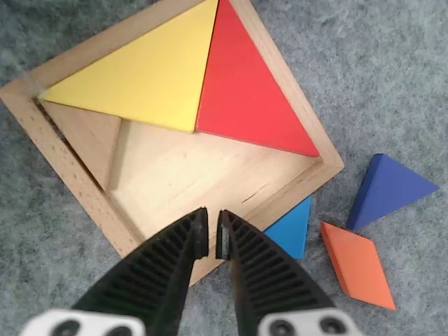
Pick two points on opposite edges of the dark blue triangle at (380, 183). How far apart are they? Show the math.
Actual size ≈ 3.1 cm
Edge pixels: (370, 162), (393, 210)
Apparent size = √((393 - 370)² + (210 - 162)²) = 53 px
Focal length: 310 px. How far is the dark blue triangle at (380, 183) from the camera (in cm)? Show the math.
Depth = focal length · actual size / apparent size = 310 · 3.1 / 53 = 18.1 cm
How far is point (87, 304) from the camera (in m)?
0.080
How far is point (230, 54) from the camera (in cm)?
15.8
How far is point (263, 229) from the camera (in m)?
0.162
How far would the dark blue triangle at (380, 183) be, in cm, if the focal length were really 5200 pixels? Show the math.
Depth = focal length · actual size / apparent size = 5200 · 3.1 / 53 = 304.2 cm
